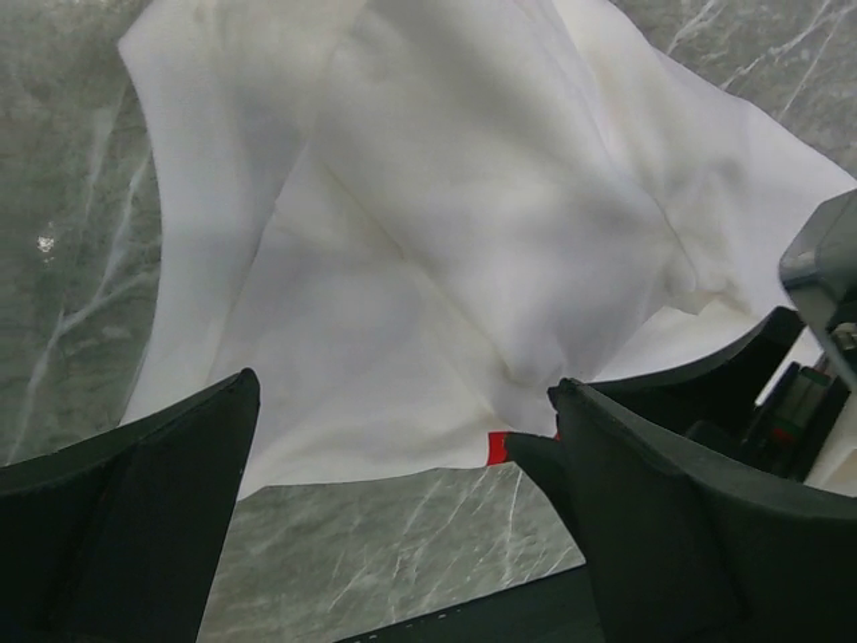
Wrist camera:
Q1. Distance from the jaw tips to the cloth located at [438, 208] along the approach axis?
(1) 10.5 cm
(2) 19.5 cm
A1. 1

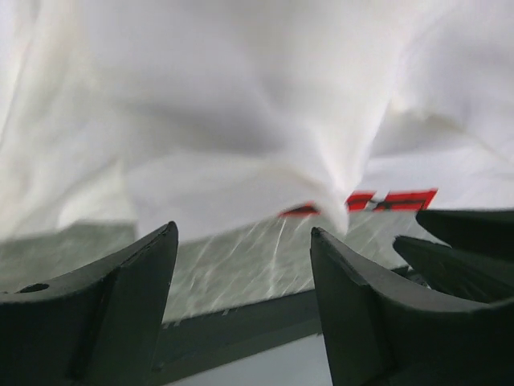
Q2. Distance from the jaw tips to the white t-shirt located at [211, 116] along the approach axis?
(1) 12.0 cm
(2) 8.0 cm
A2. 2

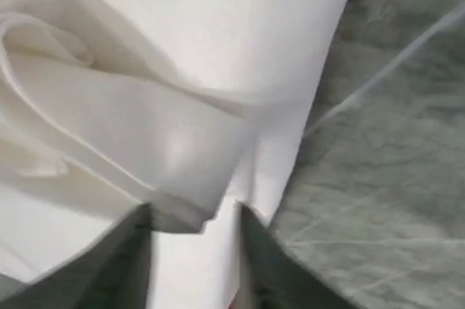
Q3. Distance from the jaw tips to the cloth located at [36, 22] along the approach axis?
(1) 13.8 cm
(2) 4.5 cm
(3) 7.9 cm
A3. 2

